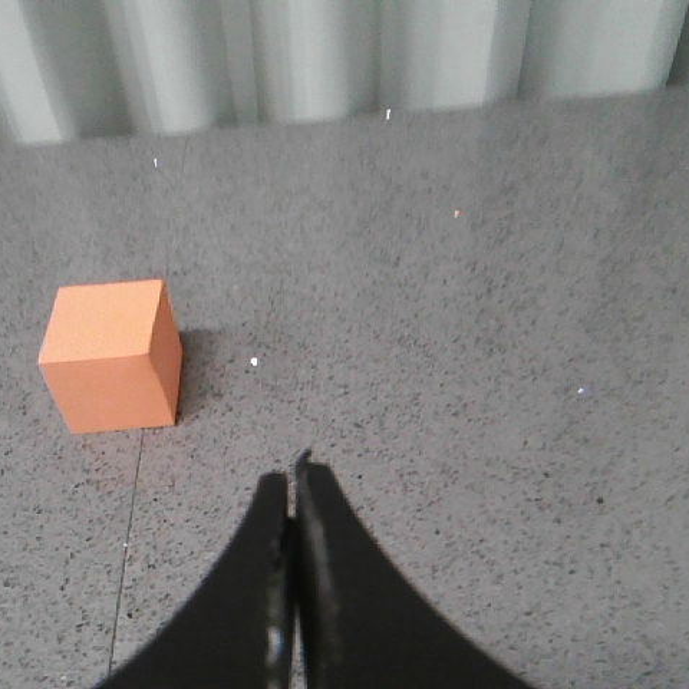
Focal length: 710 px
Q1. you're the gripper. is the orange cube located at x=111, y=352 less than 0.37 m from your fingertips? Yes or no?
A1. Yes.

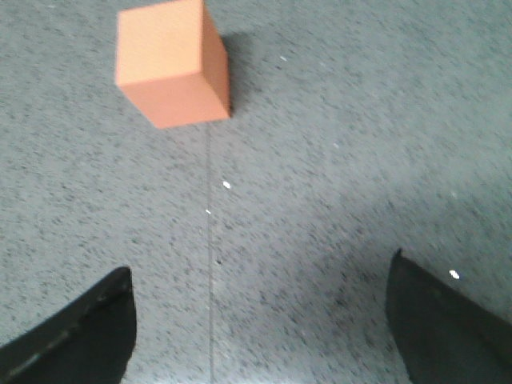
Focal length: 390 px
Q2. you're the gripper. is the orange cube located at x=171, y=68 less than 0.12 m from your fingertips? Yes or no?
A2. No.

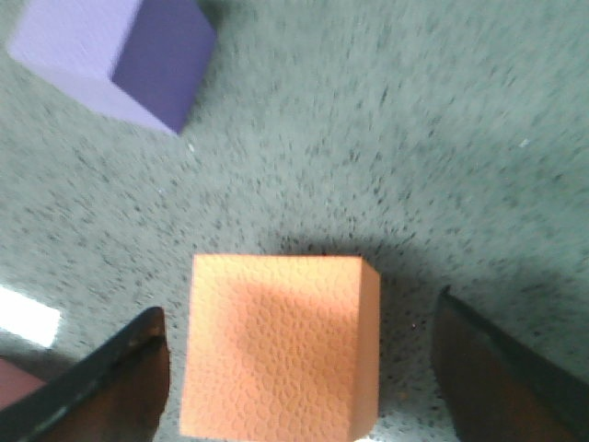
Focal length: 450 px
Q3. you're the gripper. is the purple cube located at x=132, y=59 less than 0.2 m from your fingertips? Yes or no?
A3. Yes.

